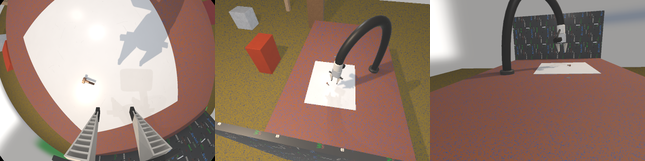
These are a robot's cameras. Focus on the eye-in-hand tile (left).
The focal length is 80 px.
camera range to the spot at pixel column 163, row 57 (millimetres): 160
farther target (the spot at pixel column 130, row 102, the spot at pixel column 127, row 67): spot at pixel column 130, row 102
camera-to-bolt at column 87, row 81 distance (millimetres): 183
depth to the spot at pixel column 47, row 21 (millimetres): 137
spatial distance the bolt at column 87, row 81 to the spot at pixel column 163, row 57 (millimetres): 192
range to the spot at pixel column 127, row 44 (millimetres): 158
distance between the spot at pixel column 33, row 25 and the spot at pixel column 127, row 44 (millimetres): 289
